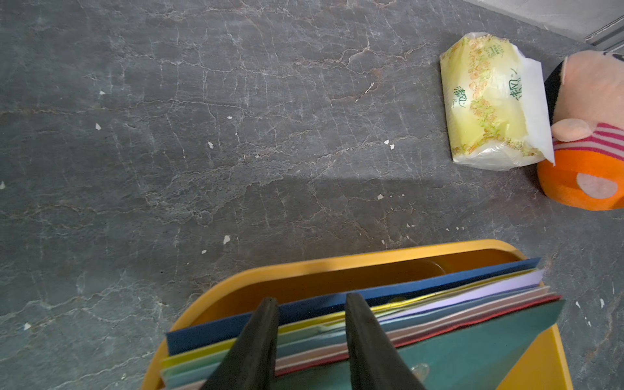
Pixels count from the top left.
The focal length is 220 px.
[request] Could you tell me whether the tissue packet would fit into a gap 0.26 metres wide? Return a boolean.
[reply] True
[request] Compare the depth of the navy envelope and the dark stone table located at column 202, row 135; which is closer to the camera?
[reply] The navy envelope
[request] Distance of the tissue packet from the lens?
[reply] 0.218 metres
